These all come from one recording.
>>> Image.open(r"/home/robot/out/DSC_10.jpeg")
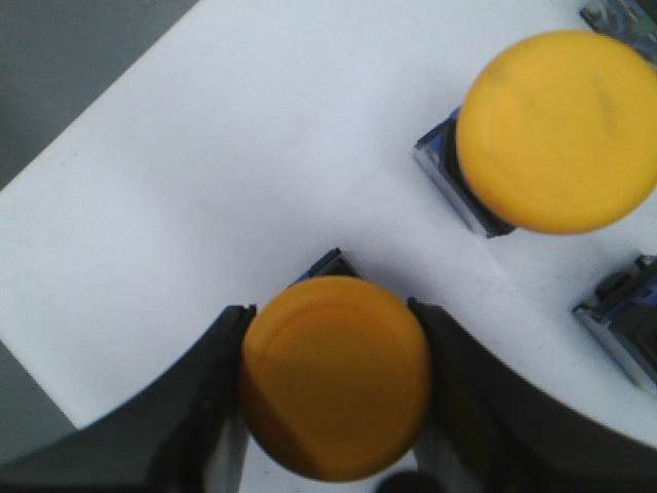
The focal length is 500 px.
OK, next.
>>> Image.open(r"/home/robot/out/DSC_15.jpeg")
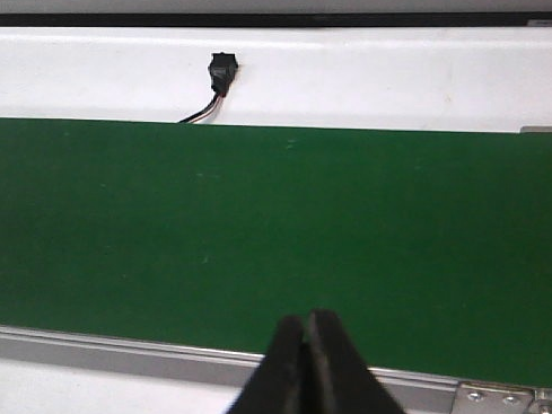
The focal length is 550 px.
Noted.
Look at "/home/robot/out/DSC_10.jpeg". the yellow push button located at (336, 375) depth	0.095m.
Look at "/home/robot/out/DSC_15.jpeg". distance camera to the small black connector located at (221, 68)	0.480m.
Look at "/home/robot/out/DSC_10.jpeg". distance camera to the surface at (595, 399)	0.164m.
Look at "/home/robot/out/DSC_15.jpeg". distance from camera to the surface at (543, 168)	0.306m.
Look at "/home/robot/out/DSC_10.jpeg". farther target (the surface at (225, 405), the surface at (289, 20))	The surface at (289, 20).
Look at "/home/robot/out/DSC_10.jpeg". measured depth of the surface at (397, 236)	0.169m.
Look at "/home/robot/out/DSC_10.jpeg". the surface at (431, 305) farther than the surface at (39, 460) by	0.060m.
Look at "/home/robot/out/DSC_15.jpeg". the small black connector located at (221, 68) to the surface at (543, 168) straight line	0.279m.
